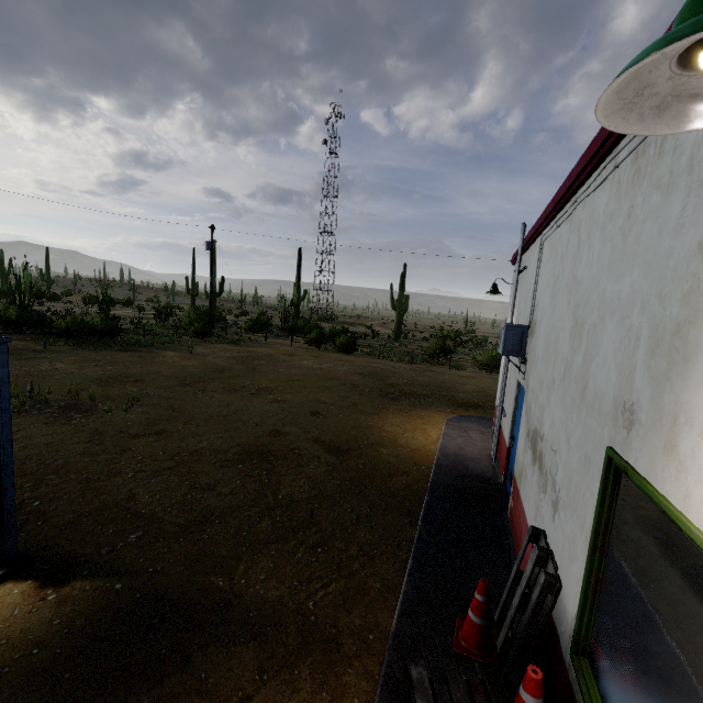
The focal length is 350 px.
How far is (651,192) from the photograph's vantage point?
2191 mm

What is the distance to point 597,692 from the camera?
2215 mm

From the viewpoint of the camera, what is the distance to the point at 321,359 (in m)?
22.3

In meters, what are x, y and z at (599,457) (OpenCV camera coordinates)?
(1.77, 0.76, 2.51)

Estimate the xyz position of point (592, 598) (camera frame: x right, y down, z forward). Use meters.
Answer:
(1.64, 1.67, 2.38)

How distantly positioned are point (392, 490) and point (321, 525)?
176 cm

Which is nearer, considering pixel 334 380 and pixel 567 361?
pixel 567 361

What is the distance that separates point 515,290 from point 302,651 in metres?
7.49

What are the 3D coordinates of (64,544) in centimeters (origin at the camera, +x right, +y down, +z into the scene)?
(-367, 247, 450)

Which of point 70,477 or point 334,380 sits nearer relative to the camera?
point 70,477

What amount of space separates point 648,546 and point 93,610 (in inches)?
193

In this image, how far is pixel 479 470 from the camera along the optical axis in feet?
25.1

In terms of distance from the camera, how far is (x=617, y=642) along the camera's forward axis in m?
2.06

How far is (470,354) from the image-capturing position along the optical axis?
38250mm

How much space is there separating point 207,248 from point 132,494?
26.1 meters

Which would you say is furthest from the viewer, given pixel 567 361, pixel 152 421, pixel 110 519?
pixel 152 421

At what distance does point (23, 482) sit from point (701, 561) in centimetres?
825

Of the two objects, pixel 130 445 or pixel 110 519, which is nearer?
pixel 110 519

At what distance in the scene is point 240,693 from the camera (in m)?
2.94

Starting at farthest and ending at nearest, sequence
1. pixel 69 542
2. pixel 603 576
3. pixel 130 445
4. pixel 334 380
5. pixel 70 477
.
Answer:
pixel 334 380 > pixel 130 445 > pixel 70 477 > pixel 69 542 > pixel 603 576

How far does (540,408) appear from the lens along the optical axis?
4504 millimetres

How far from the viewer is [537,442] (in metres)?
4.46

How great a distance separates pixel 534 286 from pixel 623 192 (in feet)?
11.7
